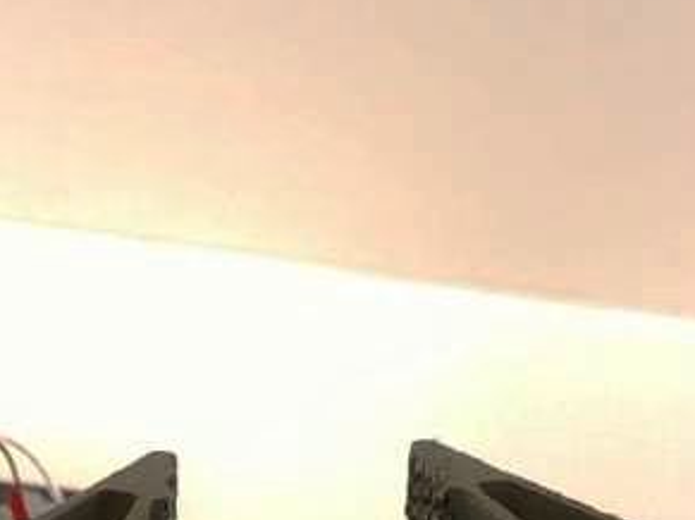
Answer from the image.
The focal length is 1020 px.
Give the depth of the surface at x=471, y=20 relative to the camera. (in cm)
~65.9 centimetres.
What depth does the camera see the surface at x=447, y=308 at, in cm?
~75.0 centimetres.
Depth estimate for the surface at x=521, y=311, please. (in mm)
~751 millimetres.
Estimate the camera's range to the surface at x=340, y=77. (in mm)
~696 millimetres.
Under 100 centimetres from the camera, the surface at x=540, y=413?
Yes.
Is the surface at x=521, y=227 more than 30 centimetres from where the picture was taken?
Yes.
